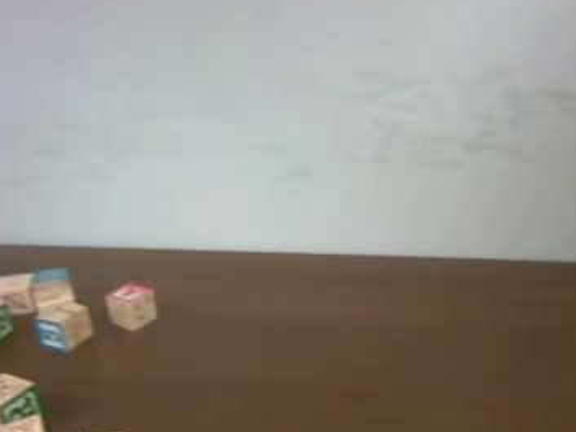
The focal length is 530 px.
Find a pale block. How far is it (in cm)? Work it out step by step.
Location: (132, 299)
Edges: (108, 312), (154, 300)
Apparent span = sqrt((154 - 108)^2 + (312 - 300)^2) = 48 px
Physical span ≈ 4.2 cm
Depth = focal length * physical span / apparent span = 530 * 4.2 / 48 = 46.4 cm
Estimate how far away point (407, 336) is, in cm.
48.9
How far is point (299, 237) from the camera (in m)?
0.651
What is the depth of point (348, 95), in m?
0.569
